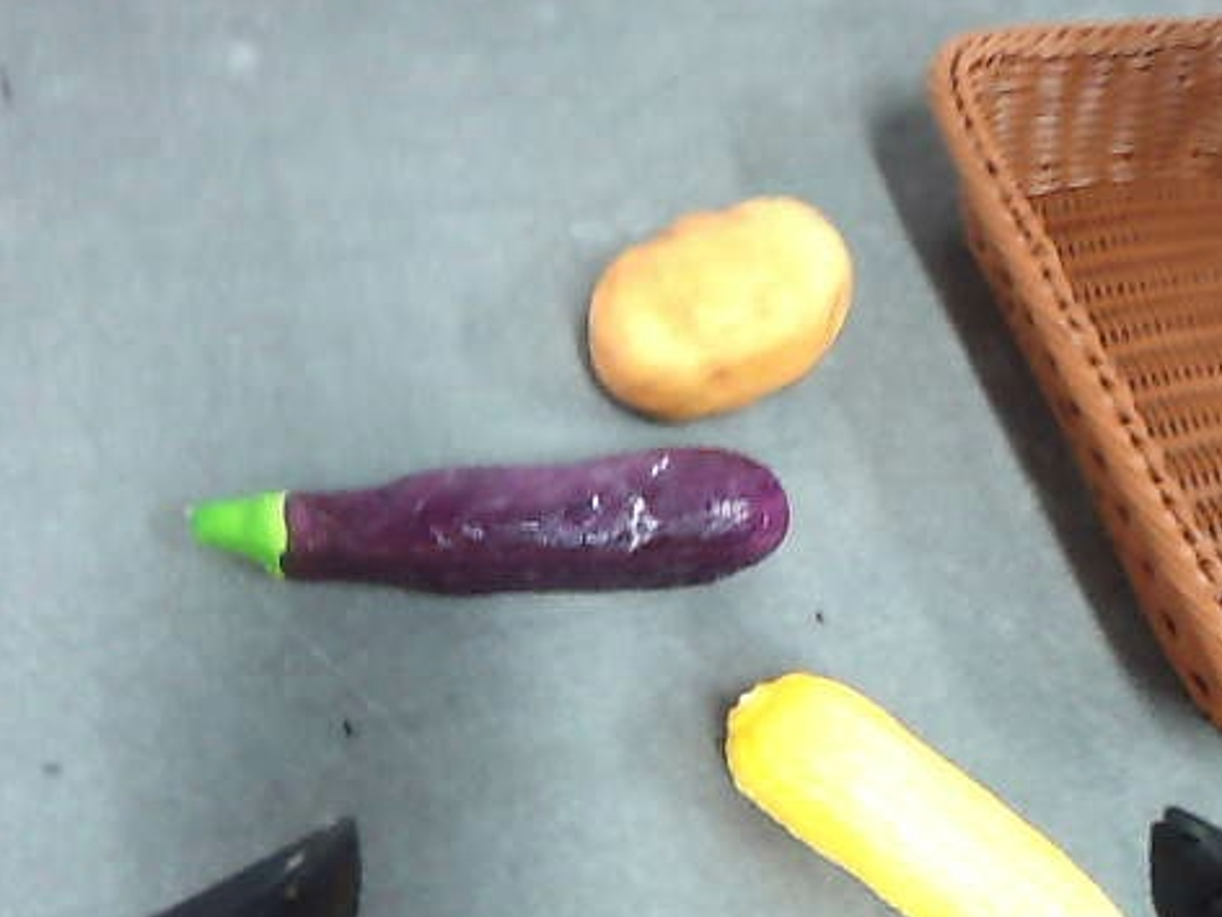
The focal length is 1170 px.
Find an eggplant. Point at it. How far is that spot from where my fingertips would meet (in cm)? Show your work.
Where the fingertips would meet: at (759, 853), depth ≈ 13.3 cm
Eggplant: at (674, 516), depth ≈ 34.4 cm
Forward = object depth - fingertip depth = 34.4 - 13.3 = 21.1 cm
Right of the fingertips ≈ -2.5 cm
Down from the fingertips ≈ -5.6 cm
Total distance = √(forward² + right² + down²) = √(21.1² + (-2.5)² + (-5.6)²) = 22.0 cm
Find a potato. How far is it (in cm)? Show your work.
Position in the image: (721, 309)
Edges: (597, 370), (845, 246)
Size in the image = √((845 - 597)² + (370 - 246)²) = 277 px
Actual size ≈ 9.2 cm
Distance from the camera = focal length · actual size / size in the image = 1170 · 9.2 / 277 = 38.9 cm
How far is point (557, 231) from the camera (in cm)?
42.8
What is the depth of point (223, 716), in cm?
32.4
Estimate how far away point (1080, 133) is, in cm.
47.8
